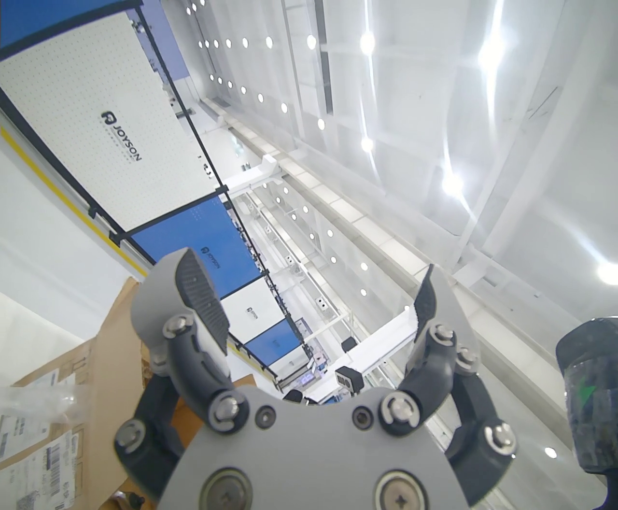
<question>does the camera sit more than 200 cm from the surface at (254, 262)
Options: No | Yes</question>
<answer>Yes</answer>
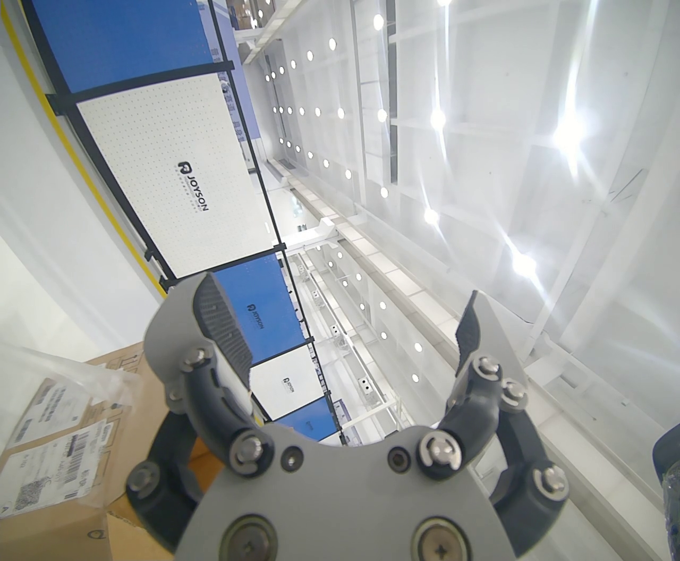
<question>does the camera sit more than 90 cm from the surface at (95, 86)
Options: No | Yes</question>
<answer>Yes</answer>
